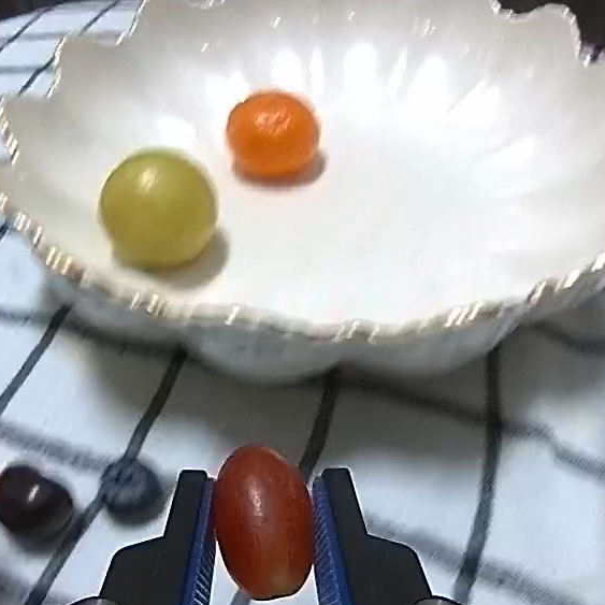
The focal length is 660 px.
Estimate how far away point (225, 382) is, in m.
0.24
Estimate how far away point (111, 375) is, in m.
0.25
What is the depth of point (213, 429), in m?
0.23
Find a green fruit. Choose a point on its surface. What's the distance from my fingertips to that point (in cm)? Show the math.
Where the fingertips would meet: pixel (266, 494), depth ≈ 12.9 cm
Green fruit: pixel (154, 203), depth ≈ 24.8 cm
Forward = object depth − fingertip depth = 24.8 − 12.9 = 11.9 cm
Right of the fingertips ≈ -4.2 cm
Down from the fingertips ≈ -7.8 cm
Total distance = √(forward² + right² + down²) = √(11.9² + (-4.2)² + (-7.8)²) = 14.8 cm
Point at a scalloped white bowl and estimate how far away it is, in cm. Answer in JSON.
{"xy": [488, 169], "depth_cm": 30.3}
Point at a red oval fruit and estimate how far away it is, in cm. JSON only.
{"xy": [261, 508], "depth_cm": 11.7}
